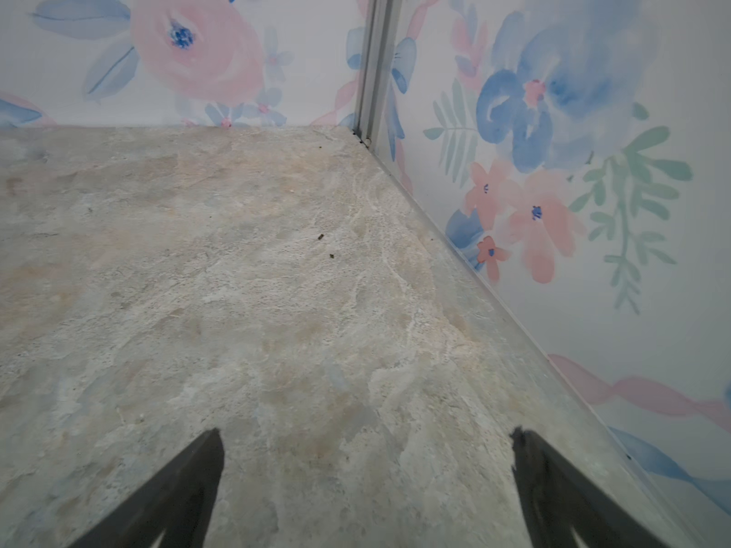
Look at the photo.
(1) camera to the point at column 643, row 471 distance pls
(in inches)
Solution: 9.4in
(2) What's the distance to the point at column 484, row 74 from the camera position? (in inches)
Solution: 12.7in
(3) Guess how far the point at column 124, row 367 is from the lens. (in inches)
Solution: 7.6in
(4) So how far is the point at column 124, row 367 from the point at column 69, row 102? (in inches)
Solution: 14.5in
(5) Quick one: depth of the point at column 140, row 86? (in inches)
Solution: 15.6in
(6) In terms of depth, which comes first from the camera: the point at column 69, row 102 or the point at column 730, row 207?
Solution: the point at column 730, row 207
(7) What is the true 3D distance from the point at column 27, row 155 to the point at column 484, row 74? (in inches)
Solution: 18.5in
